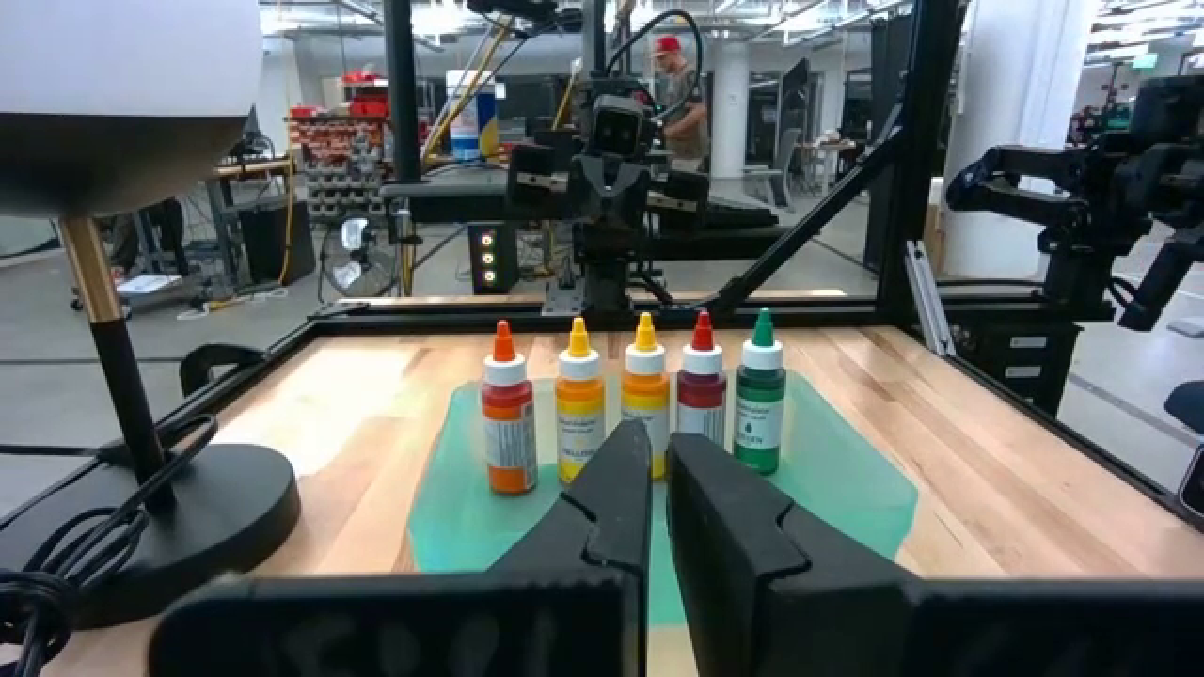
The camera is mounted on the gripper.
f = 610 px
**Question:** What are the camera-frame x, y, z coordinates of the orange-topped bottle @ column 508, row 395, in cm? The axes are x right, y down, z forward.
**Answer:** -6.8, 3.5, 42.2

